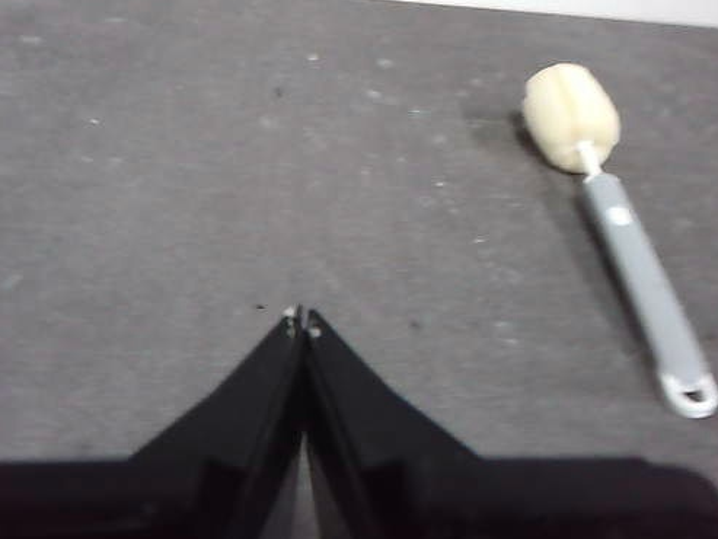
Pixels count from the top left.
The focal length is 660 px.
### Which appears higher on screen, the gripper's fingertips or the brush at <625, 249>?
the brush at <625, 249>

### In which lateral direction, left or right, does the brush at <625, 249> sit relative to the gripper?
right

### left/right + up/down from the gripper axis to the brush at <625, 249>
right: 16.8 cm, then down: 7.4 cm

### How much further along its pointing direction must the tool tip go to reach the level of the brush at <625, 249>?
about 19.9 cm

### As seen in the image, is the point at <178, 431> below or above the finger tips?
below

